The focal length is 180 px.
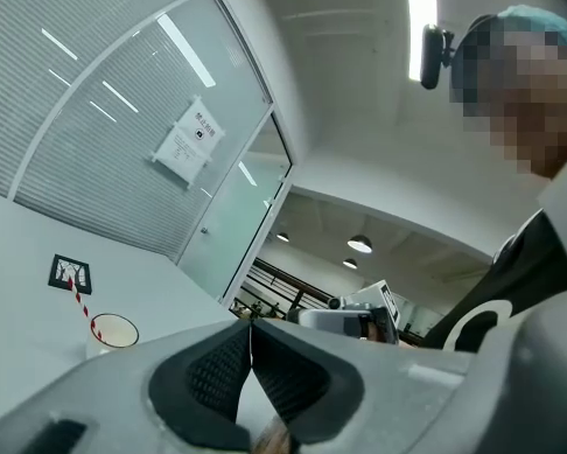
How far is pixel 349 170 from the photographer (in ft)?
7.659

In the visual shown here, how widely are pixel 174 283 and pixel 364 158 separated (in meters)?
2.652

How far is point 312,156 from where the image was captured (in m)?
2.564

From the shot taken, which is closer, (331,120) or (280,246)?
(331,120)

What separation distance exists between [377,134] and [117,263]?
328.9 centimetres

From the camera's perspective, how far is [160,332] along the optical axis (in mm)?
336

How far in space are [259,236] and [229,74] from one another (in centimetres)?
168.6

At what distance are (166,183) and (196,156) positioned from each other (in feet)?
0.880

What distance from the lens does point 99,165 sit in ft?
1.753

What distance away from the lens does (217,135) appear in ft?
3.605

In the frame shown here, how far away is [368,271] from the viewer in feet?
20.436

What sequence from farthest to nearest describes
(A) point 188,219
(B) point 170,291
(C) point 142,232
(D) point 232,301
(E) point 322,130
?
1. (E) point 322,130
2. (D) point 232,301
3. (A) point 188,219
4. (C) point 142,232
5. (B) point 170,291

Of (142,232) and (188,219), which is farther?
(188,219)

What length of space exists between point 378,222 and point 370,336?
5611 millimetres

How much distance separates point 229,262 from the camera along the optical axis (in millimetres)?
1915

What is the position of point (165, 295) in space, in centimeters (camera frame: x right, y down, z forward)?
(-42.9, 25.7, 52.7)

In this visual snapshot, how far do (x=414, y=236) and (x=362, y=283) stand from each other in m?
2.405

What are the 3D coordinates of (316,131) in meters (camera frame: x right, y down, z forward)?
(0.548, -1.478, 2.588)

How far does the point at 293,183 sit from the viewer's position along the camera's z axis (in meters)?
2.445

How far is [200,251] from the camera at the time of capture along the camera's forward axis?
150.1 cm

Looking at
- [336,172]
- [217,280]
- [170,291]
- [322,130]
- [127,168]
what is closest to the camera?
[170,291]

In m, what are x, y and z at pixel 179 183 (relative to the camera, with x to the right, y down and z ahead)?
(-0.657, -0.287, 0.983)

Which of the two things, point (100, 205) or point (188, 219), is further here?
point (188, 219)
